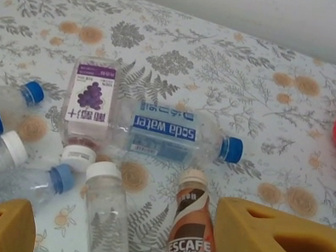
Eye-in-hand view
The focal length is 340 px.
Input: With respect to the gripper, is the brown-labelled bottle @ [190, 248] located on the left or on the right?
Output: right
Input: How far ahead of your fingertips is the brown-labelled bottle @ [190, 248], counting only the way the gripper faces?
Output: 6.1 in
